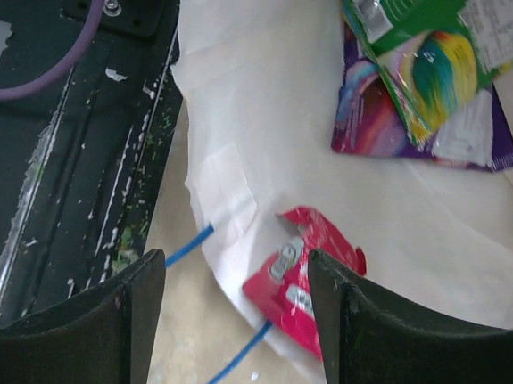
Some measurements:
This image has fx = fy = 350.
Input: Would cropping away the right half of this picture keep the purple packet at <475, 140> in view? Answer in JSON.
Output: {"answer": "no"}
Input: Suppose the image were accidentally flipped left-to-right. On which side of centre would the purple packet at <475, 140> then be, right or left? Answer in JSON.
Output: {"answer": "left"}
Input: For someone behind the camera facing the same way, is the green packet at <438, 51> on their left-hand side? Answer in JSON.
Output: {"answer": "no"}
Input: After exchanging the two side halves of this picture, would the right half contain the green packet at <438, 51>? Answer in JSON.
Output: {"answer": "no"}
